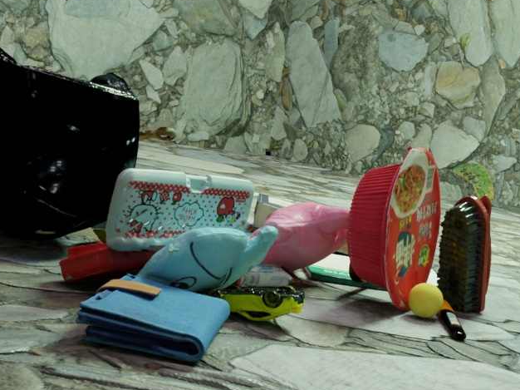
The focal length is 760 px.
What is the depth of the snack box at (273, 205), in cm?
126.9
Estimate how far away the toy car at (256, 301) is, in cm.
74.6
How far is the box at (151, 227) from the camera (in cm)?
79.8
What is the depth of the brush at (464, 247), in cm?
96.0
